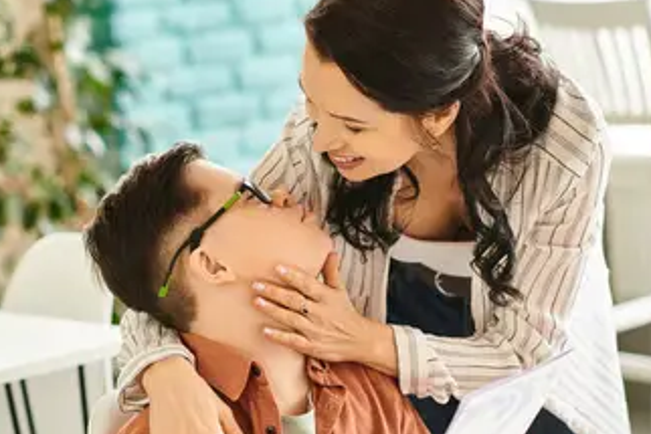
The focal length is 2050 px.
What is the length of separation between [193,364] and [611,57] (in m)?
2.26

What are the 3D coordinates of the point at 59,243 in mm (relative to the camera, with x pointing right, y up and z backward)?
(-417, -41, -3215)

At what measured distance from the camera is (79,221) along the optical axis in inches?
190

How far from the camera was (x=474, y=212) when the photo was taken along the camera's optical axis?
2.23m

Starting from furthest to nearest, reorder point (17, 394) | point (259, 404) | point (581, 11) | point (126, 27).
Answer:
1. point (126, 27)
2. point (581, 11)
3. point (17, 394)
4. point (259, 404)

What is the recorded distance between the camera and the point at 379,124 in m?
2.12

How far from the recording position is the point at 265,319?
81.6 inches

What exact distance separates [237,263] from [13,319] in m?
1.01

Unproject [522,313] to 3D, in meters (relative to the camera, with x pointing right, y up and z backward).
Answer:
(0.22, -0.11, -2.23)

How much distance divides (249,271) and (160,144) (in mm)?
2930

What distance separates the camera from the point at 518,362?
2231 mm

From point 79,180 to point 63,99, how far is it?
7.6 inches

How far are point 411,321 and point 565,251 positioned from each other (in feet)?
0.77

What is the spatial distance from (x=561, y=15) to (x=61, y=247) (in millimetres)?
1394

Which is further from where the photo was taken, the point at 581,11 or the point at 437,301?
the point at 581,11

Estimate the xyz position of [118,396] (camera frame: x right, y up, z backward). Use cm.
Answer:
(-21, -18, -209)

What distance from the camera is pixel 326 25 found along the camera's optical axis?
208 centimetres

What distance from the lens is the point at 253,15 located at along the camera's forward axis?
5078mm

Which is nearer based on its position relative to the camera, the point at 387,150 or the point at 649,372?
the point at 387,150

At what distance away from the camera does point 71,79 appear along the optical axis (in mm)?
4803

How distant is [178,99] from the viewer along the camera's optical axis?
5022mm

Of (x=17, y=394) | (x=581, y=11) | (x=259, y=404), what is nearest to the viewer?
(x=259, y=404)
